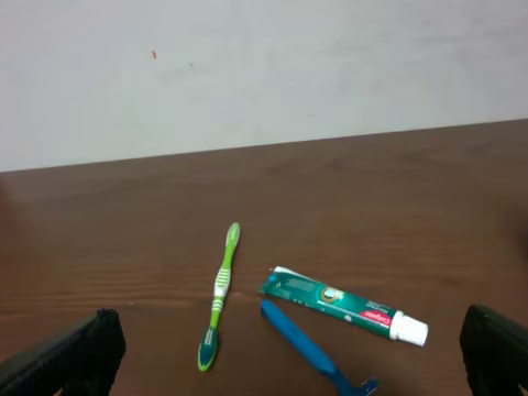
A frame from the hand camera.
Moving your eyes downward from the top of the picture, which do you hit first: the teal toothpaste tube seen at (288, 285) or the toothbrush seen at (208, 345)?
The teal toothpaste tube
After rotating the frame by 180°, which direction from the blue razor seen at (292, 331), right or left, would you look to find the toothbrush seen at (208, 345)?
Right
If the toothbrush seen at (208, 345) slid steadily rightward across the picture while the teal toothpaste tube seen at (288, 285) stayed put, would their side-to-side gap shrink at first?
Yes
Reading the image line by line, starting at the top like a page of text, which of the toothbrush seen at (208, 345) or the teal toothpaste tube seen at (288, 285) comes earlier?
The teal toothpaste tube
